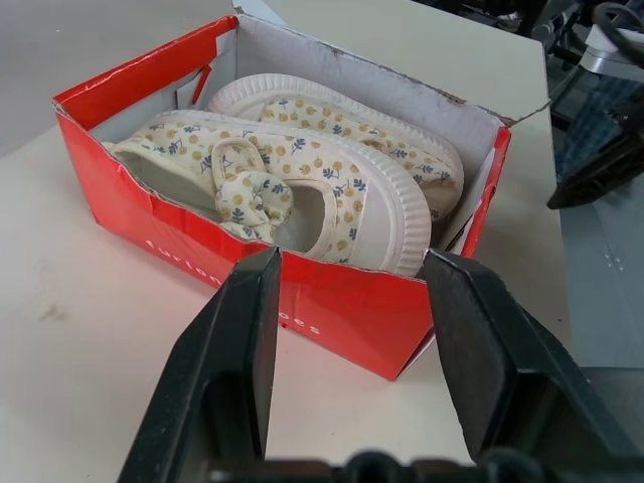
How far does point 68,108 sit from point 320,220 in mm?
131

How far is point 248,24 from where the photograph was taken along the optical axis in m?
0.273

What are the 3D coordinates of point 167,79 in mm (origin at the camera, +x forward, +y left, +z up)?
(236, 92, 98)

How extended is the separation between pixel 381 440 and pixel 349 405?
2.1 cm

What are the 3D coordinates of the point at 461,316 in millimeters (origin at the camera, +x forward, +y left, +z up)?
(78, -28, -15)

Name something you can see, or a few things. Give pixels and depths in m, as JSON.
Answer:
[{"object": "shoes", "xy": [302, 171], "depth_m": 0.207}]

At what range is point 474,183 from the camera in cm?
24.7

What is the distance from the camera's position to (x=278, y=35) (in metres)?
0.270

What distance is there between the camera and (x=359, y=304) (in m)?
0.163

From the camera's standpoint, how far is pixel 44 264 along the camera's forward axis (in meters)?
0.209

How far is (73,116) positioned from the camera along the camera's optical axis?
0.617 ft

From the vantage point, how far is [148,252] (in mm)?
225

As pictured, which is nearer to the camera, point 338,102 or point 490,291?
point 490,291

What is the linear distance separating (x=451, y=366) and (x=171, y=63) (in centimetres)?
23.2

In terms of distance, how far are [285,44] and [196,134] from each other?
0.109 meters

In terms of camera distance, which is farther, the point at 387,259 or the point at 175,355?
the point at 387,259

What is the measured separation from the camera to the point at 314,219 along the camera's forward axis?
21.0cm

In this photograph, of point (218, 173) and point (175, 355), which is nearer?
point (175, 355)
